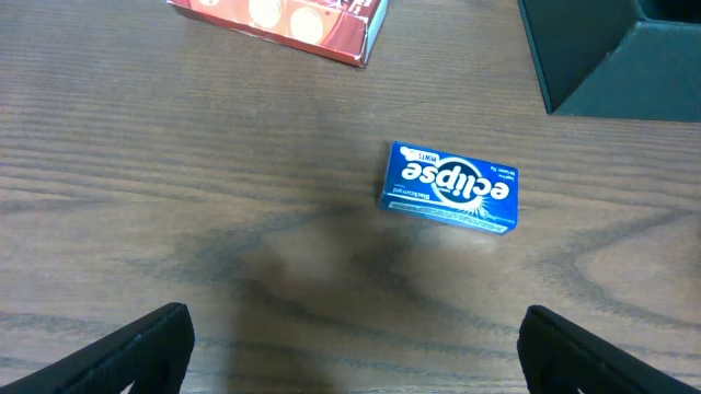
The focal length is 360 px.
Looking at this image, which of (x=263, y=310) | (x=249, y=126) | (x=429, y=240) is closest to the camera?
(x=263, y=310)

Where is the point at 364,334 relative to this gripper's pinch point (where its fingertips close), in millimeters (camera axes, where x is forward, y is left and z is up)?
(91, -7, -38)

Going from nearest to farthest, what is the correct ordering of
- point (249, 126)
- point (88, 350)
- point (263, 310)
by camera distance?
1. point (88, 350)
2. point (263, 310)
3. point (249, 126)

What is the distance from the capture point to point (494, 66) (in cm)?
26.9

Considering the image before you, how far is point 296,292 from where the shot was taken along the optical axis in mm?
191

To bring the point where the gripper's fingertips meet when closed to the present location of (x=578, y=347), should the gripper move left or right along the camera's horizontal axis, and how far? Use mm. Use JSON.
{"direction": "right", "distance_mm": 46}

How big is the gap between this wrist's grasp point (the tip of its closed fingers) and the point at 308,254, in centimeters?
10.8

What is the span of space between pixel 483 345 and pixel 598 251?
0.316 feet

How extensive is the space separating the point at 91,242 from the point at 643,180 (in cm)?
34.5

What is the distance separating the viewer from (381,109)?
24.4 centimetres

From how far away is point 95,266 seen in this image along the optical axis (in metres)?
0.188

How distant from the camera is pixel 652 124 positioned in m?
0.258

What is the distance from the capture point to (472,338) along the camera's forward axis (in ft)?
0.621

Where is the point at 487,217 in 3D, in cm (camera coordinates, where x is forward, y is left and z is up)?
(19.6, -7.4, -1.1)

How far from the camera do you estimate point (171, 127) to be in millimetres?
225

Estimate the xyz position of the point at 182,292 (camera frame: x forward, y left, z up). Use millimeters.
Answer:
(186, 90, -50)

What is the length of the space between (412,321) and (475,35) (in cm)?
22.4

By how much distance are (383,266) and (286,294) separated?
2.19 inches

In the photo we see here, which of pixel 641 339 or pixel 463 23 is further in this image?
pixel 463 23

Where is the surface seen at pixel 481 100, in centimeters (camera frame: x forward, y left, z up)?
(25.4, -9.2, 7.0)

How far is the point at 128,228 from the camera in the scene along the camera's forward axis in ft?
0.648

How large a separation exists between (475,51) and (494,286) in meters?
0.178

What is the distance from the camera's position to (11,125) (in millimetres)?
216

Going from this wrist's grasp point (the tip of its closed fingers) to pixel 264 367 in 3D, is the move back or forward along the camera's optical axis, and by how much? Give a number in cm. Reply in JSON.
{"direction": "forward", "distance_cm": 8.1}

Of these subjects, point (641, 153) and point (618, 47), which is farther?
point (641, 153)

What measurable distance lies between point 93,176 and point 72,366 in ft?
0.600

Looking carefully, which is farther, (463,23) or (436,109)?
(463,23)
